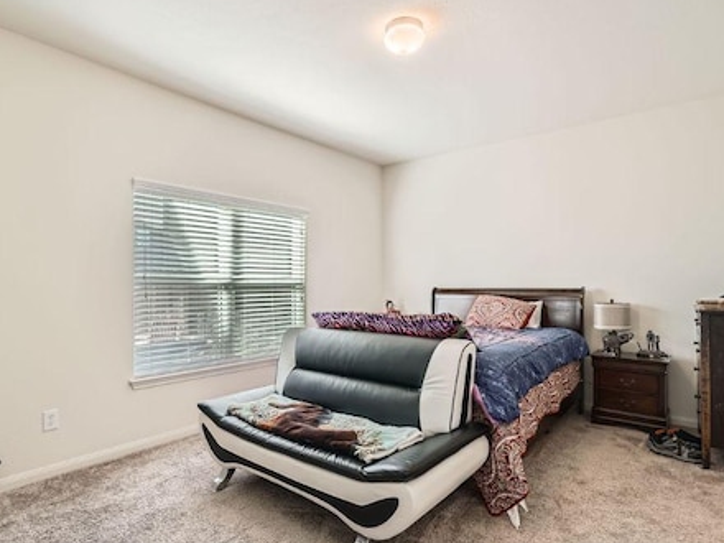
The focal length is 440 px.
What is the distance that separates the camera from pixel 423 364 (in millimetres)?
2236

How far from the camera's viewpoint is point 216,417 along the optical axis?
2333 millimetres

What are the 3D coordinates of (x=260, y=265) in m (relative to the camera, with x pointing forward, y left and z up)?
(3.93, 0.92, 0.05)

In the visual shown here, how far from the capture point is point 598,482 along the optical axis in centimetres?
260

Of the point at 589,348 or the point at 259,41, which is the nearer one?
the point at 259,41

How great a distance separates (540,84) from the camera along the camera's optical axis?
10.9 ft

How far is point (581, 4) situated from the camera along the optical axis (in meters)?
2.37

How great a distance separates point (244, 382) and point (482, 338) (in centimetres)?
204

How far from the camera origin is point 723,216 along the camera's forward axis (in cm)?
360

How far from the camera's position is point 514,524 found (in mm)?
2110

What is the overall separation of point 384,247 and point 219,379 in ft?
8.84

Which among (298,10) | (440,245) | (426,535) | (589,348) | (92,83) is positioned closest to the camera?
(426,535)

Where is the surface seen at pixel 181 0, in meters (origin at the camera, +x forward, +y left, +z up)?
(2.25, 0.93, 1.39)

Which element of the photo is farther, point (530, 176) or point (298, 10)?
point (530, 176)

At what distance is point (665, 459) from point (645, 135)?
262cm

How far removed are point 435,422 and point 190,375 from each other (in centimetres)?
209

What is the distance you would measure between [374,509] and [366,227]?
3805 millimetres

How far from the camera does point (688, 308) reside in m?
3.72

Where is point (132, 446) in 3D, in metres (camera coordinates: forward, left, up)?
(2.94, 1.59, -1.21)

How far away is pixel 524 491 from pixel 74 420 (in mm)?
2666

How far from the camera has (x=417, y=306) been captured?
17.1 feet

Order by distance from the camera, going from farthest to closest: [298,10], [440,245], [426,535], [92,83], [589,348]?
[440,245]
[589,348]
[92,83]
[298,10]
[426,535]

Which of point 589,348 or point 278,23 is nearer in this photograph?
point 278,23
